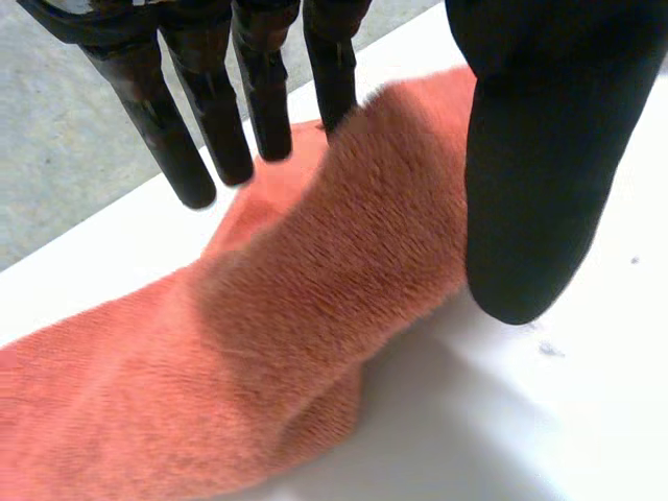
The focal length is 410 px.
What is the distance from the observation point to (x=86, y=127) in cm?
62.0

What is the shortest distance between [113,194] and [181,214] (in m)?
0.269

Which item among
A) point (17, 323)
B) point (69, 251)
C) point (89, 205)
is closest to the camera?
point (17, 323)

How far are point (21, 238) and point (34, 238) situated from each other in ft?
0.055

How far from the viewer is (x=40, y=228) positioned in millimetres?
630

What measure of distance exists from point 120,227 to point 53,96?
9.25 inches

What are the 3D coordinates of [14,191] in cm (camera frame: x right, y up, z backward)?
(-47.4, 9.2, -59.9)

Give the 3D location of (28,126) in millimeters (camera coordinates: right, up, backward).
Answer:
(-441, 183, -585)

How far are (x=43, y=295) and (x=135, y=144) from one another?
30.5 centimetres

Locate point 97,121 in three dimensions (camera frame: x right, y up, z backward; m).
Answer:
(-0.365, 0.204, -0.625)

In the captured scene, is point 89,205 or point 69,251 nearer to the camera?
point 69,251

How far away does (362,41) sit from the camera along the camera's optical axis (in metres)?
0.803

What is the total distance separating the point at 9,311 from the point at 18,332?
8.2 centimetres

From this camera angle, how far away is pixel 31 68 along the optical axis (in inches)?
22.34

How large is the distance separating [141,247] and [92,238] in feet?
0.525

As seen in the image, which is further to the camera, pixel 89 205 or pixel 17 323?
pixel 89 205

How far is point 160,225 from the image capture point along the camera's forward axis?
0.475 m

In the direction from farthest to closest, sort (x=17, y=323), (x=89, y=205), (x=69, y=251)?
(x=89, y=205) > (x=69, y=251) > (x=17, y=323)

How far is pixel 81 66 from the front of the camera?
1.950ft

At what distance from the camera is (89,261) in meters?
0.481

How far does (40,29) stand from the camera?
0.561m

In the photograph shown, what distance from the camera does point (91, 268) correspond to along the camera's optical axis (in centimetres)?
45.7
